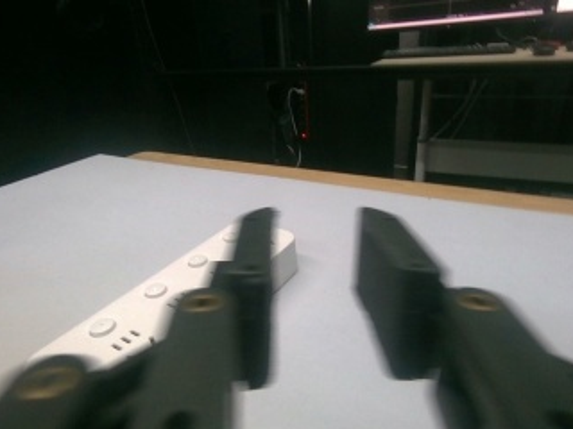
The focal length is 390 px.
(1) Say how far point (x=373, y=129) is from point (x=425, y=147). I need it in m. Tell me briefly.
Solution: Roughly 0.45 m in a straight line.
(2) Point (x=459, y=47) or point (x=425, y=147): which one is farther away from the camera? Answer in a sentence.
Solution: Point (x=425, y=147) is the farther one.
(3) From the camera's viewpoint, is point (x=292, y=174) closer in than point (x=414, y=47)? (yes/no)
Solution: yes
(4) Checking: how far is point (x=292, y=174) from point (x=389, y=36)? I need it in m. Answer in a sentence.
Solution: I'd say 1.44 m.
